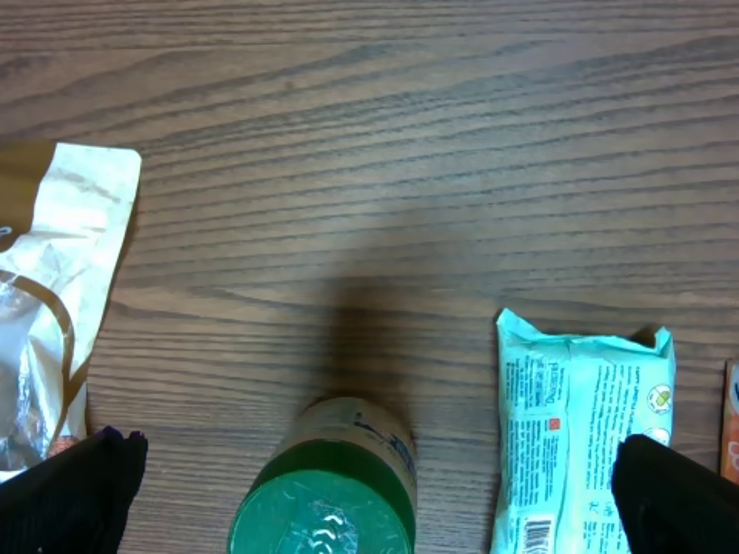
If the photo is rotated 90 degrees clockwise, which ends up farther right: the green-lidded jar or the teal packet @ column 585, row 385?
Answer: the teal packet
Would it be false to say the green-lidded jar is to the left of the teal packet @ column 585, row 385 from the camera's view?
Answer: no
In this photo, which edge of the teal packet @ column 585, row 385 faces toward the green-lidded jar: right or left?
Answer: left
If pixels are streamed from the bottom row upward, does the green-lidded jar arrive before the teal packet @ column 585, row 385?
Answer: yes
